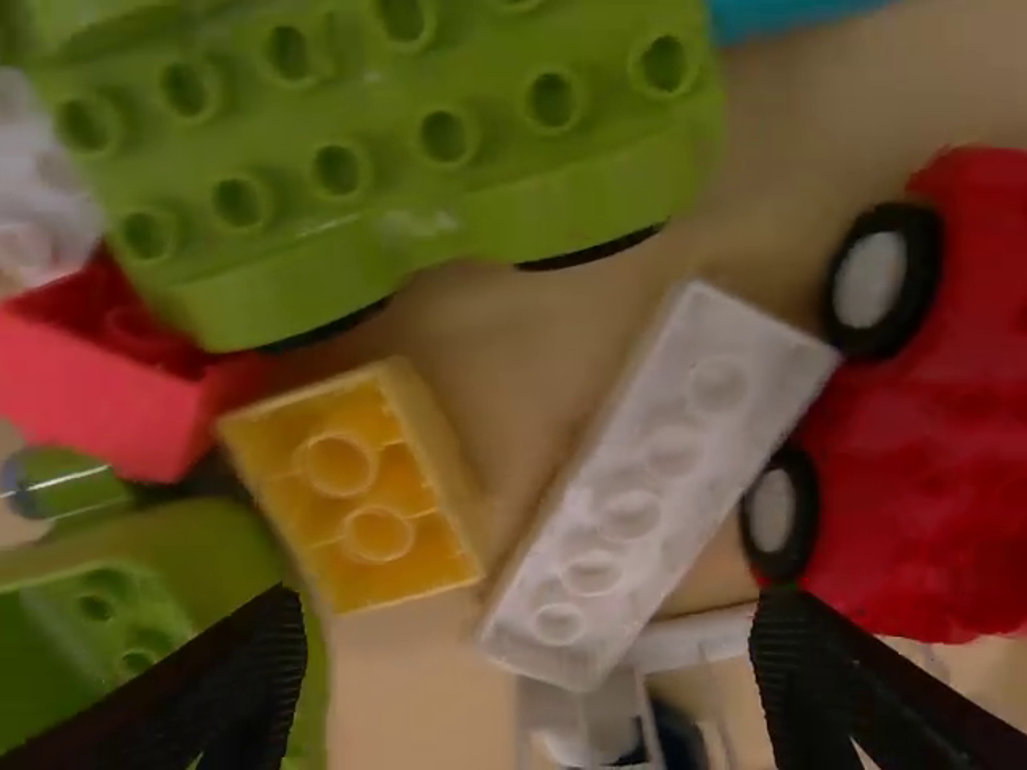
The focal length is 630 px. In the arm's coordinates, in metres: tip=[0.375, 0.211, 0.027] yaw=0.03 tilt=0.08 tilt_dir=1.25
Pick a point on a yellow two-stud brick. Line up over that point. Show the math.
Yellow two-stud brick: pixel (357, 483)
Going straight down, the gripper lands at: (523, 461)
Gap right in the image ≈ -0.031 m
Gap up in the image ≈ 0.009 m (measured parallel to the ground, though from here the point appears below the landing spot)
Image right, in the arm's axes = (cos(yaw), sin(yaw)) = (cos(0.03), sin(0.03)) = (1.000, 0.030)
Image up, in the arm's axes = (-sin(yaw), cos(yaw)) = (-0.030, 1.000)
Move = gap right · image right + gap up · image up = -0.031 · (1.000, 0.030) + 0.009 · (-0.030, 1.000) = (-0.031, 0.008) m
Target = tip + move = (0.375, 0.211) + (-0.031, 0.008) = (0.344, 0.219) m
Distance to move = √((-0.031)² + 0.008²) = 0.032 m
Lined up before moving (within 0.02 m)? 0.032 ≥ 0.02, so no
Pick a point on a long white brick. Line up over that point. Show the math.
Long white brick: pixel (650, 483)
Going straight down, the gripper lands at: (523, 461)
Gap right in the image ≈ 0.026 m
Gap up in the image ≈ 0.003 m
Image right, in the arm's axes = (cos(yaw), sin(yaw)) = (cos(0.03), sin(0.03)) = (1.000, 0.030)
Image up, in the arm's axes = (-sin(yaw), cos(yaw)) = (-0.030, 1.000)
Move = gap right · image right + gap up · image up = 0.026 · (1.000, 0.030) + 0.003 · (-0.030, 1.000) = (0.026, 0.004) m
Target = tip + move = (0.375, 0.211) + (0.026, 0.004) = (0.401, 0.215) m
Distance to move = √(0.026² + 0.004²) = 0.026 m
Lined up before moving (within 0.02 m)? 0.026 ≥ 0.02, so no
